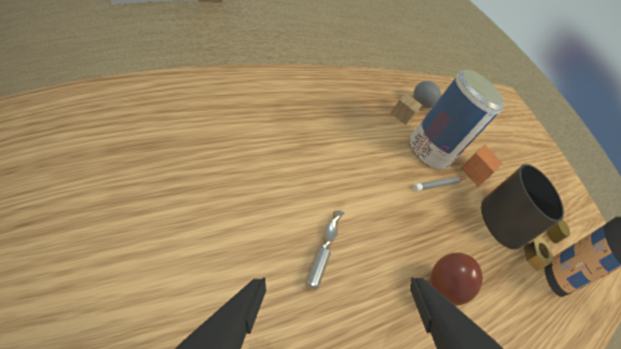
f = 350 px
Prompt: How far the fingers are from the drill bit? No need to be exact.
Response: 5 inches

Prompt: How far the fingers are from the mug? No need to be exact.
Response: 12 inches

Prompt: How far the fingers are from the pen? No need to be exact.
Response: 11 inches

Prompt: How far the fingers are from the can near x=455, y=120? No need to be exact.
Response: 11 inches

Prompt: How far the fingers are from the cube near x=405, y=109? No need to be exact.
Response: 14 inches

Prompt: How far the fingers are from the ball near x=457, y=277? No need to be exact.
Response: 7 inches

